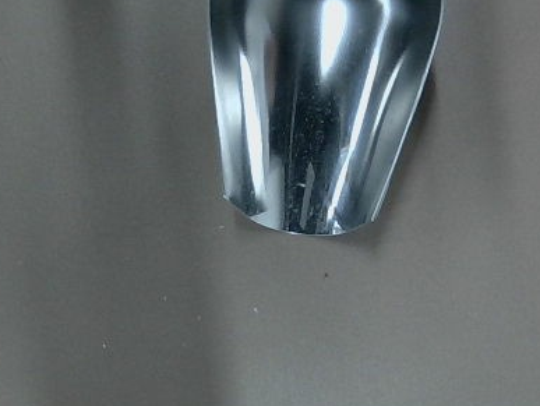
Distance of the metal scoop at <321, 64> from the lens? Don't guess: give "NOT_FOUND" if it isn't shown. 28.2 cm or so.
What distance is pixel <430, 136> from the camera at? 30.3 cm, roughly.
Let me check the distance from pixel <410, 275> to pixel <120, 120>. Roughly 15.6 cm in a straight line.
